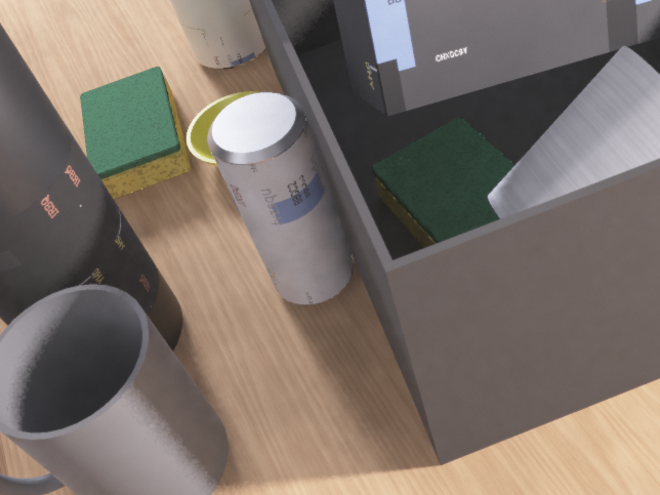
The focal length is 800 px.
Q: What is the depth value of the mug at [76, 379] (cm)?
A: Approximately 43.8 centimetres.
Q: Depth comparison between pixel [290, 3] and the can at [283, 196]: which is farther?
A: Pixel [290, 3].
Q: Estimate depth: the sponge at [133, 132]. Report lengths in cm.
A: Approximately 60.6 centimetres.
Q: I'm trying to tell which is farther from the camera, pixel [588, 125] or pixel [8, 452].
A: Pixel [8, 452].
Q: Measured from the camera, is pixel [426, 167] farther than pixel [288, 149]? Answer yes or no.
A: Yes.
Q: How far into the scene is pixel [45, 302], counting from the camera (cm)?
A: Approximately 39.7 centimetres.
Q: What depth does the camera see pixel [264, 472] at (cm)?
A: Approximately 43.9 centimetres.
